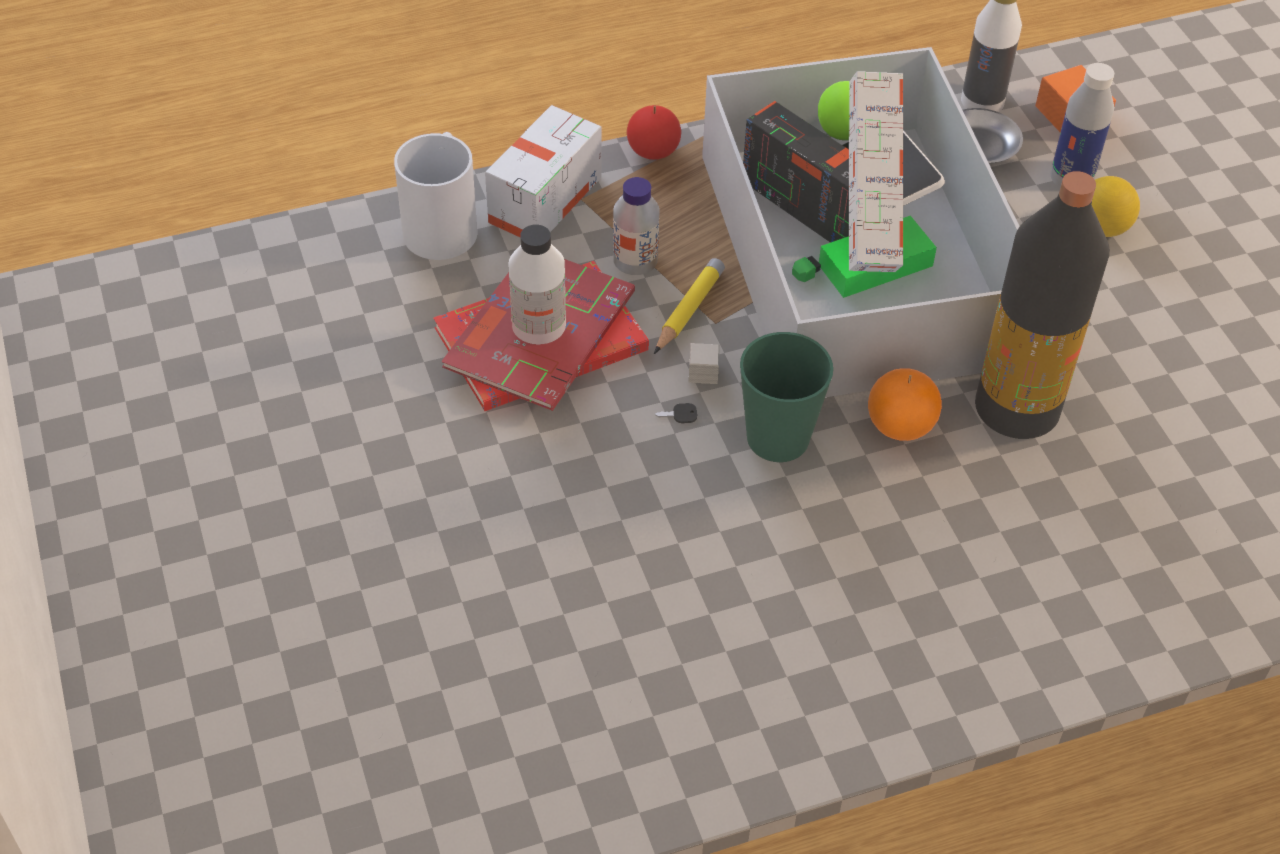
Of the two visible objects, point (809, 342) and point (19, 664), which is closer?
point (19, 664)

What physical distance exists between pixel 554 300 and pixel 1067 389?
52.2 cm

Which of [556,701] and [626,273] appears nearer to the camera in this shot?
[556,701]

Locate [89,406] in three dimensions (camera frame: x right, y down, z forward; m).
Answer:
(-0.560, -0.021, 1.853)

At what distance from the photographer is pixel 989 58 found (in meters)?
2.098

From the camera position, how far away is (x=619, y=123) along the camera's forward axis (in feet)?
11.466

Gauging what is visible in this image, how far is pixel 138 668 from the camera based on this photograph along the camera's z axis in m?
1.657

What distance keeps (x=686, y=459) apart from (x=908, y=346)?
253mm

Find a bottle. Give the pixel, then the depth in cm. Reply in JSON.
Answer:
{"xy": [1085, 125], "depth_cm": 200.6}

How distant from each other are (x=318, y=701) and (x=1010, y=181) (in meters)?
0.997

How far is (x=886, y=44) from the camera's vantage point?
3.660 m

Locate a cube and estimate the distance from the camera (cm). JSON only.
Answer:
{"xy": [704, 363], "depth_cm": 186.4}

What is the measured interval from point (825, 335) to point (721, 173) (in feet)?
0.993

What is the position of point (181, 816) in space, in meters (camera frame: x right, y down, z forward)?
(-0.394, 0.335, 1.564)

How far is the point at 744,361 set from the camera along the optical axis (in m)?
1.768

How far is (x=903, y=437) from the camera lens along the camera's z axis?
5.953ft

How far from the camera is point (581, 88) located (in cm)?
355.8

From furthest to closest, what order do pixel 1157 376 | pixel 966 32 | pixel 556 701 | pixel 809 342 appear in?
pixel 966 32 → pixel 1157 376 → pixel 809 342 → pixel 556 701

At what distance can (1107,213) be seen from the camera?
1.986 m
